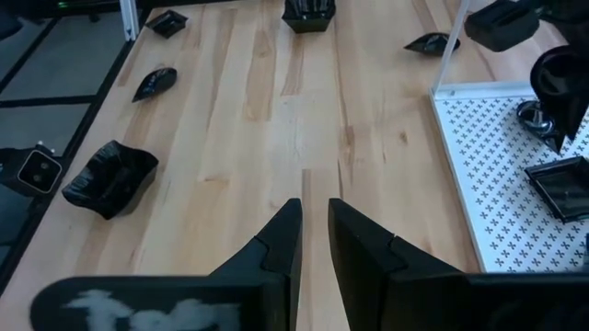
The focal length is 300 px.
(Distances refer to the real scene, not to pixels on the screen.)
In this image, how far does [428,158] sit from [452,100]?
104 millimetres

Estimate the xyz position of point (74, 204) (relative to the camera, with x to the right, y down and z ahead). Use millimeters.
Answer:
(-245, 44, 334)

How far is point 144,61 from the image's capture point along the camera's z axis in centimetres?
52.3

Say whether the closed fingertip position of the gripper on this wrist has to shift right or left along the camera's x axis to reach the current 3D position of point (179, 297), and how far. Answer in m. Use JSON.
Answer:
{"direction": "left", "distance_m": 0.024}

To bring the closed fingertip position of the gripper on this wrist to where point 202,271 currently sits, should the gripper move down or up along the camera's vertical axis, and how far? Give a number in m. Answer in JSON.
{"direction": "down", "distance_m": 0.090}

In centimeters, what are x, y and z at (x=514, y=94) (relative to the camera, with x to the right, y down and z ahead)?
(29.4, -9.4, 39.1)

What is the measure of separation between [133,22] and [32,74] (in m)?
2.20

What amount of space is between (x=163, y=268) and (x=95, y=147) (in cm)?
22.2

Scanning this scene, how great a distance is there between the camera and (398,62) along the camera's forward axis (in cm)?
45.1

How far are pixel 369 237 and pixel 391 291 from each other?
0.76 inches

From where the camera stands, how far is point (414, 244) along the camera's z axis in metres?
0.30

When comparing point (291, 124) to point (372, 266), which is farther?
point (291, 124)

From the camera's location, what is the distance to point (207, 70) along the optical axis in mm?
490

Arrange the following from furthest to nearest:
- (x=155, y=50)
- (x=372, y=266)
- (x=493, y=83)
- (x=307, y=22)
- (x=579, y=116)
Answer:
1. (x=155, y=50)
2. (x=307, y=22)
3. (x=493, y=83)
4. (x=579, y=116)
5. (x=372, y=266)

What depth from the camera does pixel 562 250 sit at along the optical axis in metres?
0.28

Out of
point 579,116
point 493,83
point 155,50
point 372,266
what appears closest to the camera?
point 372,266

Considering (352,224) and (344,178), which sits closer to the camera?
(352,224)

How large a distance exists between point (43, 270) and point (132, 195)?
12.2cm

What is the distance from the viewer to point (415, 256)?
0.07 metres

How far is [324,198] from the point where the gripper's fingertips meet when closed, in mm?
231

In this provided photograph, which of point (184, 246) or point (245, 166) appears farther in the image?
point (245, 166)

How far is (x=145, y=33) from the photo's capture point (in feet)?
1.88

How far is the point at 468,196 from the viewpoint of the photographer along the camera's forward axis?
317 mm

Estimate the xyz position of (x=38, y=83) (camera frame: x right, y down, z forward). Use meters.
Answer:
(-1.742, -0.564, 2.036)

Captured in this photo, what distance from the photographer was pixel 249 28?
546 mm

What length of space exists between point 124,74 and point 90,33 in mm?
2417

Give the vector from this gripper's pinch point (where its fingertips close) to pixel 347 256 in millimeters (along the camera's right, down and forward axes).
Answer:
(5, 7, -27)
